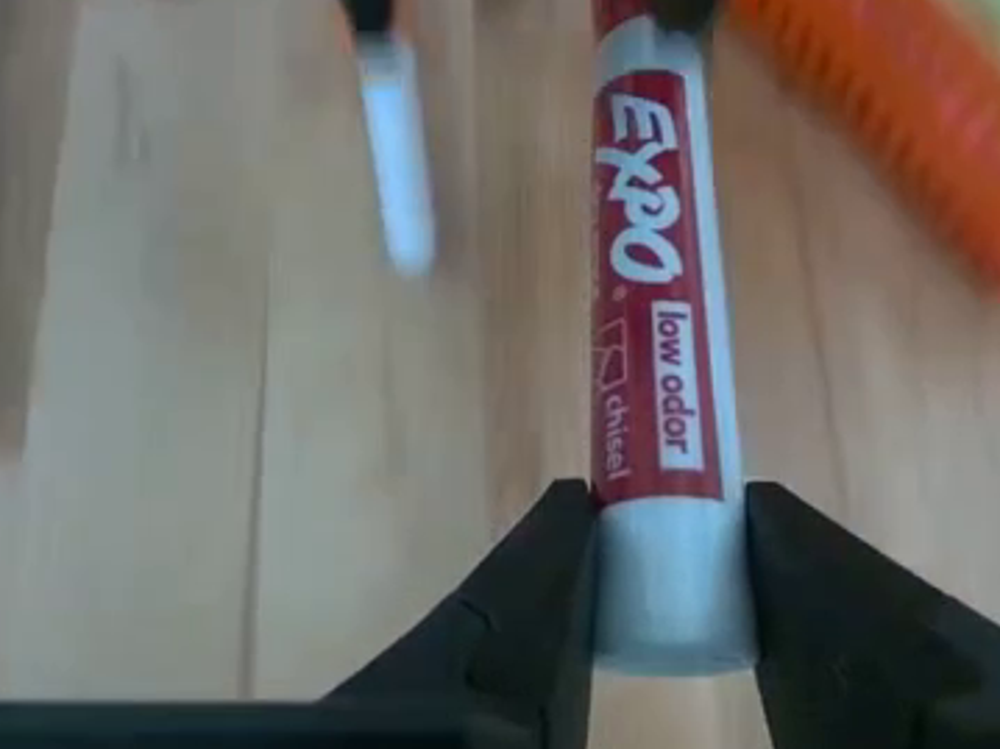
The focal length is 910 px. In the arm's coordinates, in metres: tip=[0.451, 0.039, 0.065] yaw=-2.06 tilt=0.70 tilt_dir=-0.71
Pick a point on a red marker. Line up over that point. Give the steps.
Red marker: pixel (650, 271)
Going straight down, the gripper lands at: (669, 511)
Error right in the image ≈ -0.004 m
Error up in the image ≈ 0.027 m
Image right, in the arm's axes = (cos(yaw), sin(yaw)) = (cos(-2.06), sin(-2.06)) = (-0.470, -0.883)
Image up, in the arm's axes = (-sin(yaw), cos(yaw)) = (0.883, -0.470)
Move = error right × image right + error up × image up = -0.004 × (-0.470, -0.883) + 0.027 × (0.883, -0.470) = (0.026, -0.009) m
Goal = tip + move = (0.451, 0.039) + (0.026, -0.009) = (0.477, 0.030) m
Distance to move = √(0.026² + (-0.009)²) = 0.028 m
Already lined up (within 0.02 m)? 0.028 ≥ 0.02, so no
